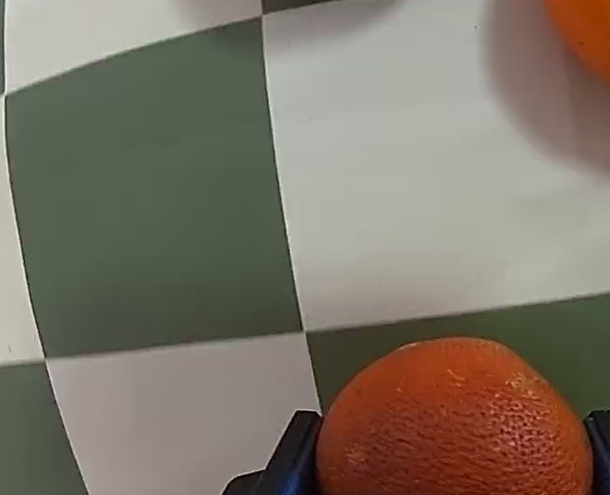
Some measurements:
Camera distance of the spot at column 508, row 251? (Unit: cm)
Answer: About 12.8 cm from the camera.
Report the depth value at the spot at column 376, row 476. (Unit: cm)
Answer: Depth: 8.4 cm.
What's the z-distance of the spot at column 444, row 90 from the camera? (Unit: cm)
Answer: It's roughly 12.8 cm from the lens.
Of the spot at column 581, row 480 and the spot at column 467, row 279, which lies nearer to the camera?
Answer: Looks like the spot at column 581, row 480.
